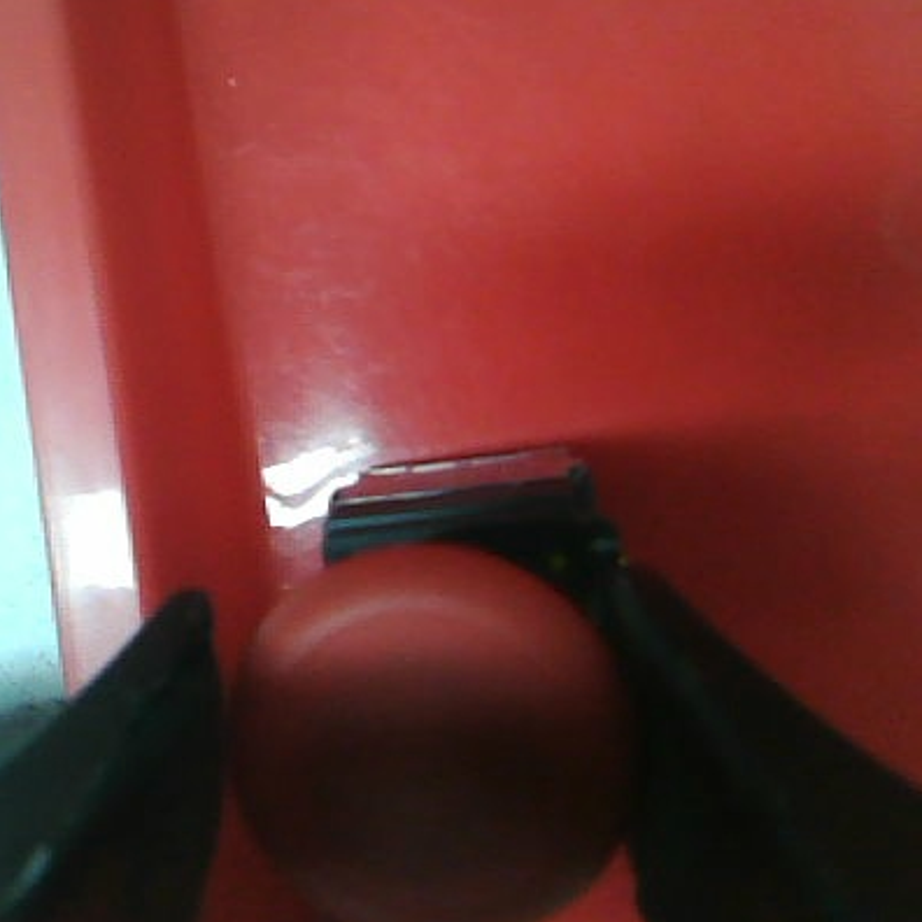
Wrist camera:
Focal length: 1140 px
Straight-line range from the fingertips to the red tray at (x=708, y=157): 9.0 cm.
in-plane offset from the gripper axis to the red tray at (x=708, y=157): Right 4.4 cm / up 4.0 cm.
